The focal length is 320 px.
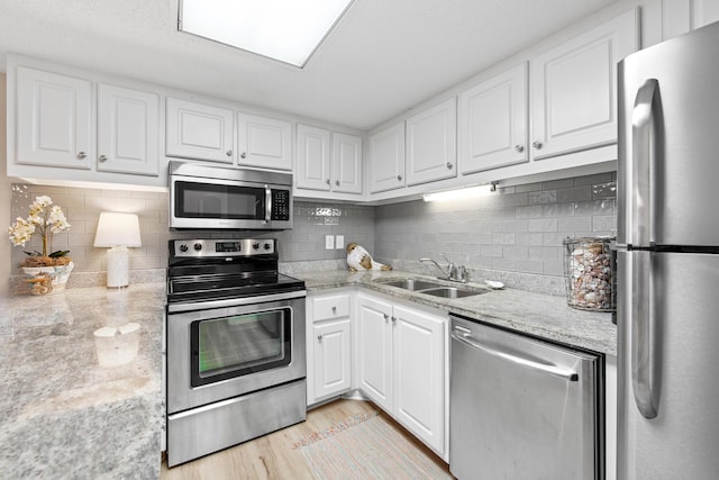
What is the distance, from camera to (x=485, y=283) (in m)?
2.04

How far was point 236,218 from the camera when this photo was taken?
215 cm

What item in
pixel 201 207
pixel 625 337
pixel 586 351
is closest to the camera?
pixel 625 337

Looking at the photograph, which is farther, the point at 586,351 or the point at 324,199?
the point at 324,199

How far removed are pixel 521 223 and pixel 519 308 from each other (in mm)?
689

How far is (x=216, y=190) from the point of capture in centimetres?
208

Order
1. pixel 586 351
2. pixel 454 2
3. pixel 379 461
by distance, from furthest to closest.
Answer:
pixel 379 461, pixel 454 2, pixel 586 351

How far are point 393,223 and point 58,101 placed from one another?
2360mm

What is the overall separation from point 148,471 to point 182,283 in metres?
1.75

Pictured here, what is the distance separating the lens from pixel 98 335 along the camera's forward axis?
0.96 m

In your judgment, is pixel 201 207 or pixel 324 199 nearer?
pixel 201 207

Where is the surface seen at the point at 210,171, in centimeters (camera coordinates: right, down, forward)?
(-95, -44, 204)

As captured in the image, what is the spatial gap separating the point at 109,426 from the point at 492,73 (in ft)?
6.71

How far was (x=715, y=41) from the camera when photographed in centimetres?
69

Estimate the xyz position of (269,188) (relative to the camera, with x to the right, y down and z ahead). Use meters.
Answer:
(-0.63, -0.36, 2.24)

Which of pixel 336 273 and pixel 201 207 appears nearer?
pixel 201 207

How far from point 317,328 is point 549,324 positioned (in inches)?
55.3

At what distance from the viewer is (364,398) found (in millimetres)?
2326

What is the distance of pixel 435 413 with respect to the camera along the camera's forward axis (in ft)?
5.39

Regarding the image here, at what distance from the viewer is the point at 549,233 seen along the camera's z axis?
1.79 metres

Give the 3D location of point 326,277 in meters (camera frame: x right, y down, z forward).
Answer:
(-0.26, 0.29, 2.50)

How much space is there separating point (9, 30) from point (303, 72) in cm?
132

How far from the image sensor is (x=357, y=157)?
273cm
